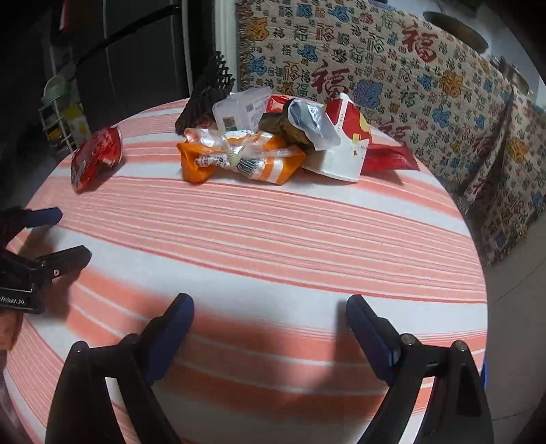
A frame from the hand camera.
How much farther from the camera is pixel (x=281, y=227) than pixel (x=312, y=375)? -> 6.1 cm.
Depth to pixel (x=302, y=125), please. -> 14.3 cm.
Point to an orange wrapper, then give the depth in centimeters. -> (x=239, y=157), 16.9 cm
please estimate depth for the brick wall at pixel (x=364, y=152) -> I don't see the brick wall anywhere in the frame.
